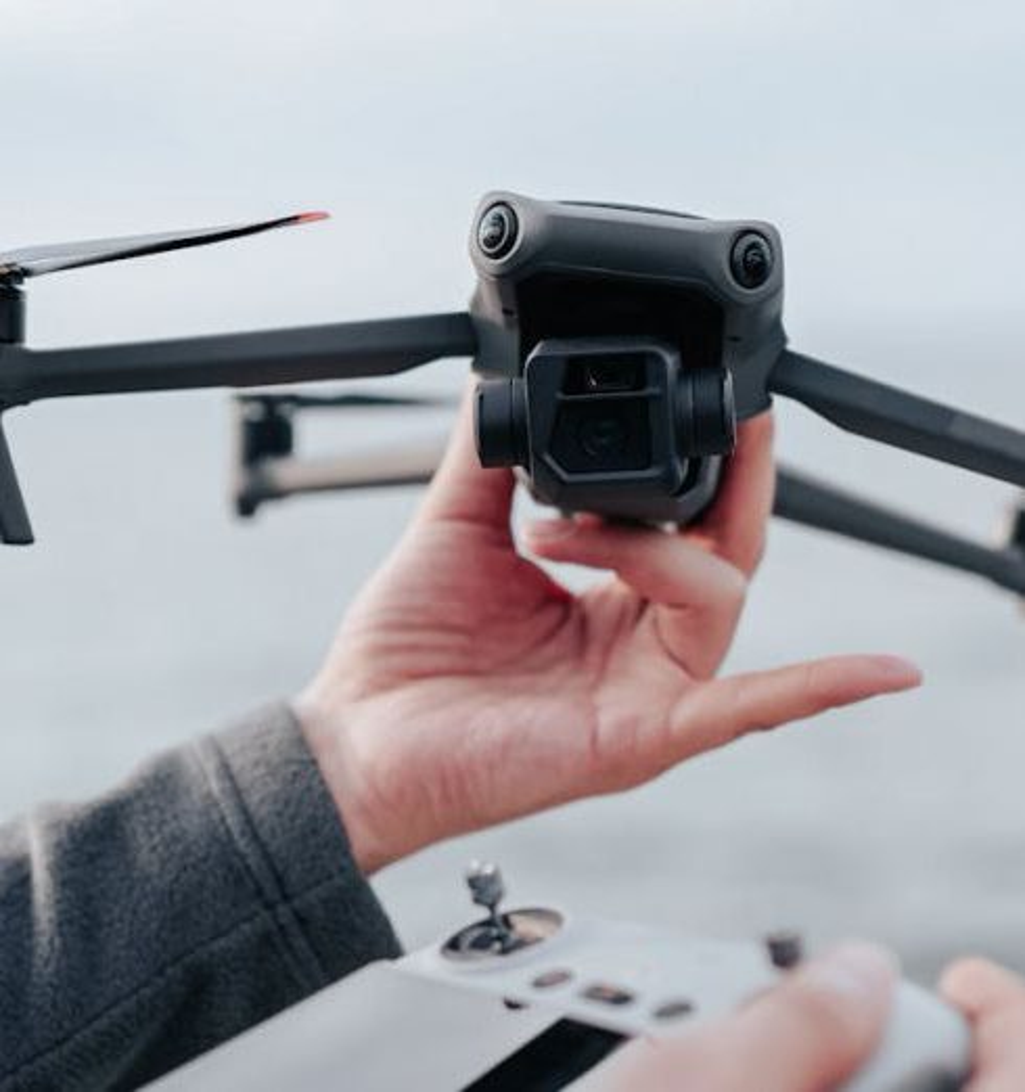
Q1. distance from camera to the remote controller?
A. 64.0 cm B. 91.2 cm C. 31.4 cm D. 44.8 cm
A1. A. 64.0 cm

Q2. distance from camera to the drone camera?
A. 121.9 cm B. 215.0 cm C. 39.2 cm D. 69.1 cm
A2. D. 69.1 cm

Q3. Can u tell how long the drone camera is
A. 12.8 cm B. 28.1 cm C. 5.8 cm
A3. C. 5.8 cm

